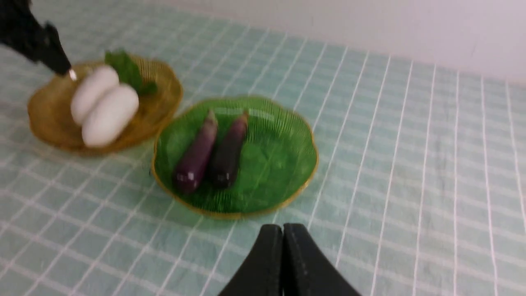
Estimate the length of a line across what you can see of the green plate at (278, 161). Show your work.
Actual size ~ 24.7 cm
Edge pixels: (152, 162), (317, 153)
Size in pixels = sqrt((317 - 152)**2 + (162 - 153)**2) = 165 px
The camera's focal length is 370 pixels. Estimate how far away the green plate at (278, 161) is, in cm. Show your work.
Distance from the camera = focal length * actual size / size in pixels = 370 * 24.7 / 165 = 55.4 cm
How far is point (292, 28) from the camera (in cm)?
87.2
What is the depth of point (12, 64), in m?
0.773
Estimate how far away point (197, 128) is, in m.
0.618
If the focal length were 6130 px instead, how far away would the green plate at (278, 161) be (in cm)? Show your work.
Distance from the camera = focal length * actual size / size in pixels = 6130 * 24.7 / 165 = 917.6 cm
